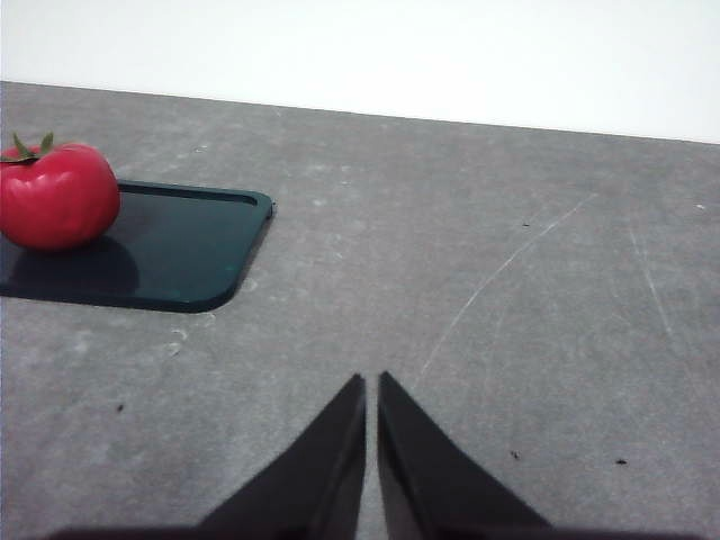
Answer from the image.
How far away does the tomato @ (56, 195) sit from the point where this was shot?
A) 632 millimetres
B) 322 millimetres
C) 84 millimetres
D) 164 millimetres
B
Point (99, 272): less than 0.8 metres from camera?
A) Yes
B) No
A
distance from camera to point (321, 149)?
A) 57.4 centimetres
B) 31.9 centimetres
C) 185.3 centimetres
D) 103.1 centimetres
A
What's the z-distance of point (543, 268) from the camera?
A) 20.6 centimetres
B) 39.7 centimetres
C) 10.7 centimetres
B
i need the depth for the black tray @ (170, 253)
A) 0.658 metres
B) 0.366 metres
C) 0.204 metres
B
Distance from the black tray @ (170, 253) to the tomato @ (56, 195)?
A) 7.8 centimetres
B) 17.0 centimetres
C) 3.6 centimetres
A
